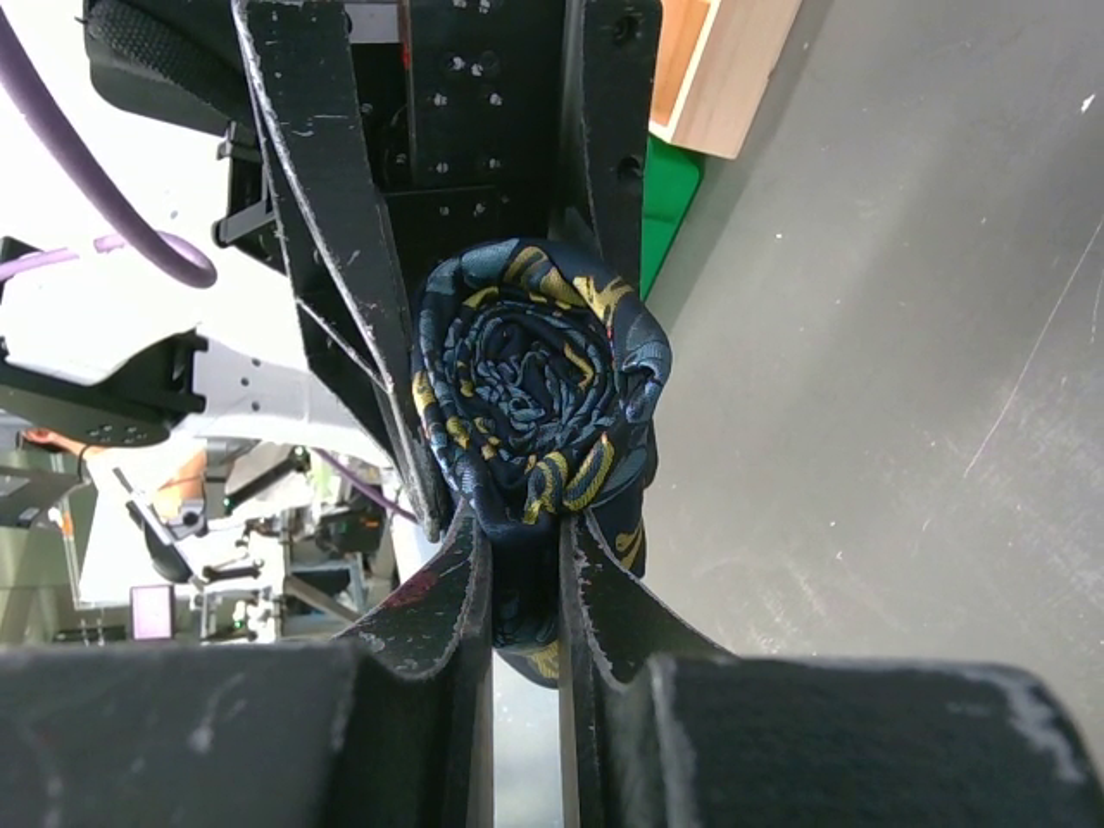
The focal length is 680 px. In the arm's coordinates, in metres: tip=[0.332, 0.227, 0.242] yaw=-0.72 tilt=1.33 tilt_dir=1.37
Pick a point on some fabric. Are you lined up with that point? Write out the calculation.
Fabric: at (542, 357)
Going straight down, the gripper lands at: (1077, 510)
Offset right in the image ≈ 0.004 m
Offset up in the image ≈ 0.033 m
Image right, in the arm's axes = (cos(yaw), sin(yaw)) = (cos(-0.72), sin(-0.72)) = (0.752, -0.659)
Image up, in the arm's axes = (-sin(yaw), cos(yaw)) = (0.659, 0.752)
Move = offset right × image right + offset up × image up = 0.004 × (0.752, -0.659) + 0.033 × (0.659, 0.752) = (0.025, 0.022) m
Target = tip + move = (0.332, 0.227) + (0.025, 0.022) = (0.357, 0.249) m
Length of the move = √(0.025² + 0.022²) = 0.033 m
Lined up (within 0.02 m)? 0.033 ≥ 0.02, so no
